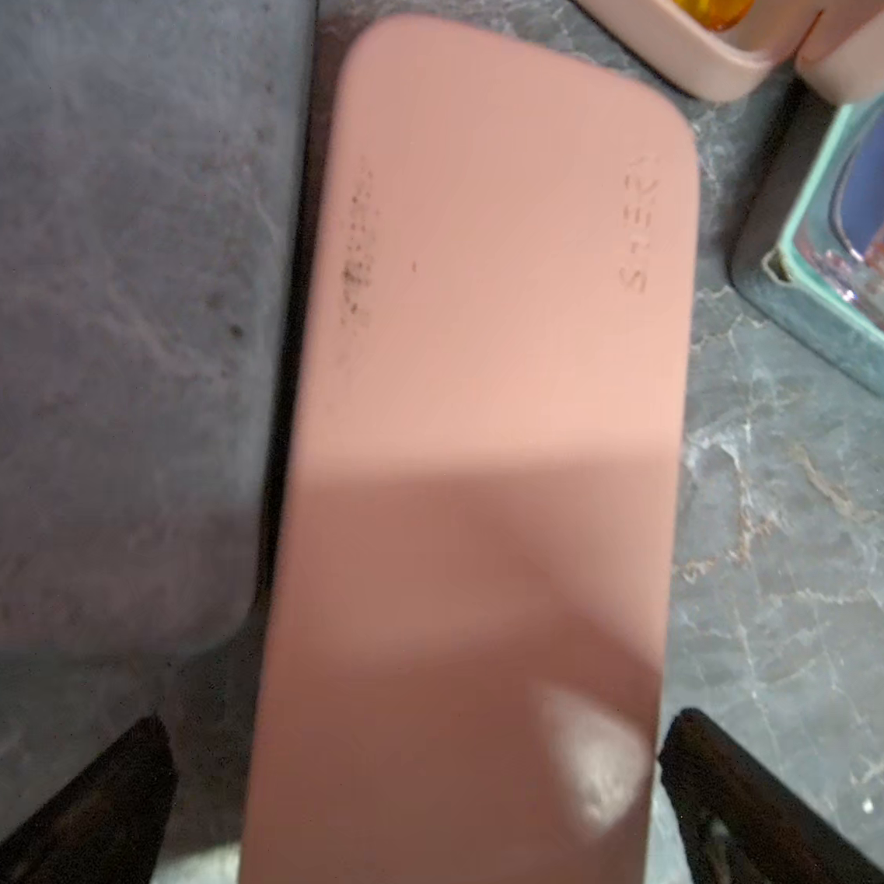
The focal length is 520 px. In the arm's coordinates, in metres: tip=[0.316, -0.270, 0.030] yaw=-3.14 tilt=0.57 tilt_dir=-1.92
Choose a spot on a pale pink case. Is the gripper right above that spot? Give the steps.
Pale pink case: pixel (454, 765)
Going straight down, the gripper lands at: (420, 738)
Offset right in the image ≈ 0.003 m
Offset up in the image ≈ 0.002 m
Image right, in the arm's axes = (cos(yaw), sin(yaw)) = (cos(-3.14), sin(-3.14)) = (-1.000, -0.002)
Image up, in the arm's axes = (-sin(yaw), cos(yaw)) = (0.002, -1.000)
Move = offset right × image right + offset up × image up = 0.003 × (-1.000, -0.002) + 0.002 × (0.002, -1.000) = (-0.003, -0.002) m
Goal = tip + move = (0.316, -0.270) + (-0.003, -0.002) = (0.313, -0.272) m
Distance to move = √((-0.003)² + (-0.002)²) = 0.004 m
Lined up (within 0.02 m)? 0.004 < 0.02, so yes
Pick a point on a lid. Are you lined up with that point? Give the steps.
Lid: pixel (858, 33)
Going straight down, the gripper lands at: (420, 738)
Offset right in the image ≈ 0.079 m
Offset up in the image ≈ 0.122 m
Image right, in the arm's axes = (cos(yaw), sin(yaw)) = (cos(-3.14), sin(-3.14)) = (-1.000, -0.002)
Image up, in the arm's axes = (-sin(yaw), cos(yaw)) = (0.002, -1.000)
Move = offset right × image right + offset up × image up = 0.079 × (-1.000, -0.002) + 0.122 × (0.002, -1.000) = (-0.079, -0.122) m
Goal = tip + move = (0.316, -0.270) + (-0.079, -0.122) = (0.237, -0.392) m
Distance to move = √((-0.079)² + (-0.122)²) = 0.145 m
Lined up (within 0.02 m)? 0.145 ≥ 0.02, so no
